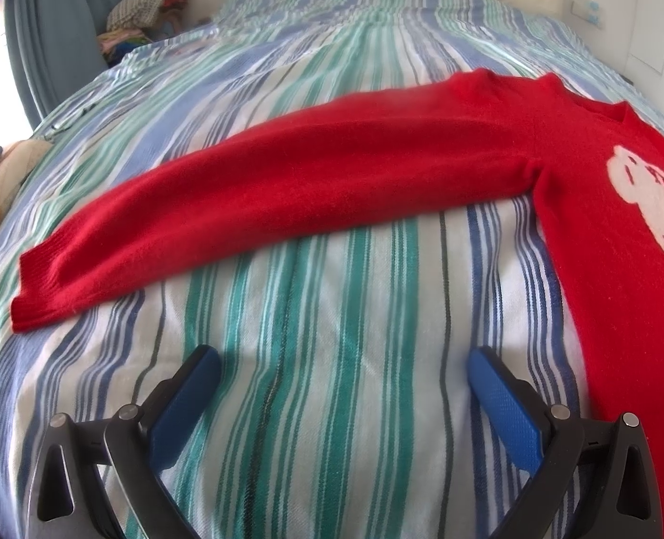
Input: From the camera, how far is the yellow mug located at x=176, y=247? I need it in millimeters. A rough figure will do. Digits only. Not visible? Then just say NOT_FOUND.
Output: NOT_FOUND
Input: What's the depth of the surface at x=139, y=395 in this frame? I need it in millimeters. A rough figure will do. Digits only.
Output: 80
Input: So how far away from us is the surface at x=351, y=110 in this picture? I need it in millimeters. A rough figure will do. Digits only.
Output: 159
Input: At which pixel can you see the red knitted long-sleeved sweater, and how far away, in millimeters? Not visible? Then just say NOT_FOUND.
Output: x=348, y=179, 126 mm
